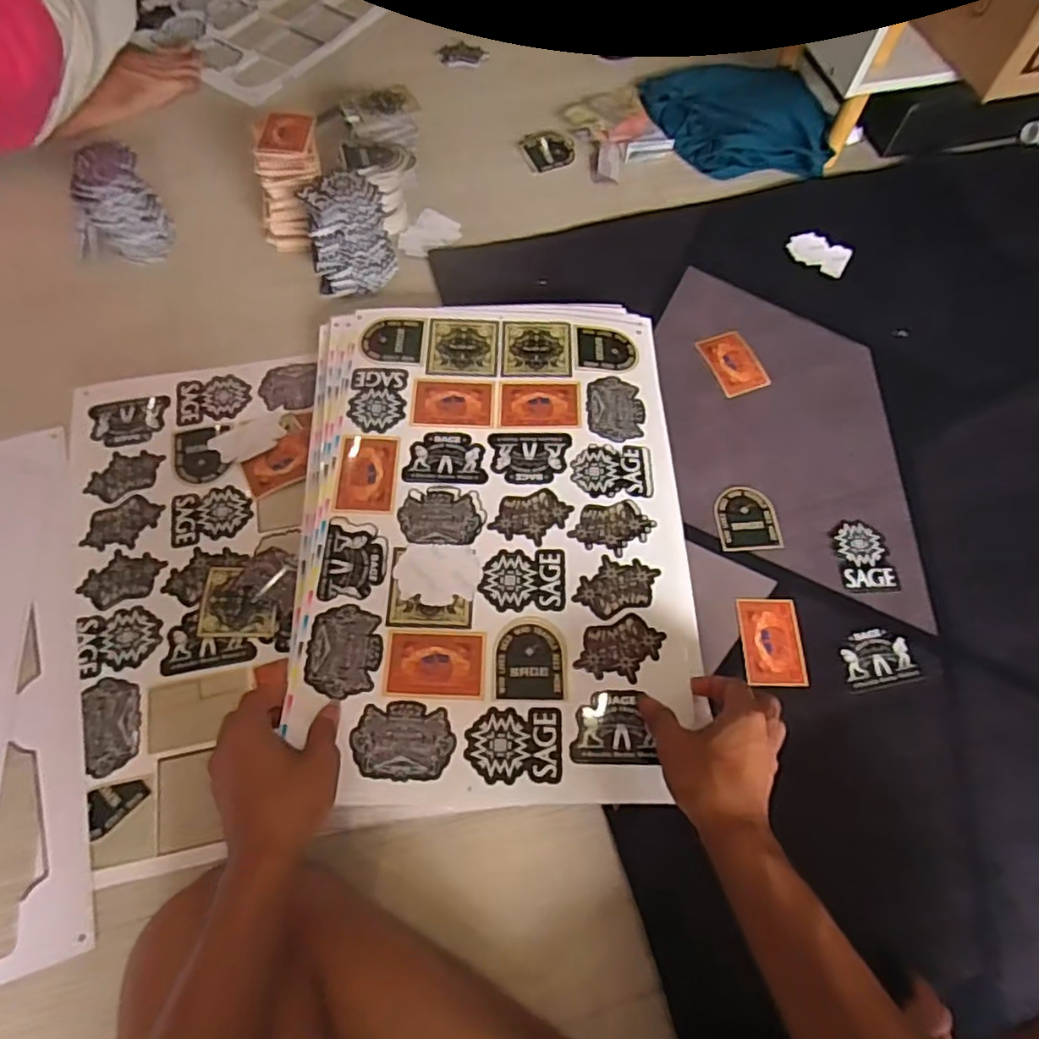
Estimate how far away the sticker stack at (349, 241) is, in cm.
71.2
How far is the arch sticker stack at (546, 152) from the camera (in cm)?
85.6
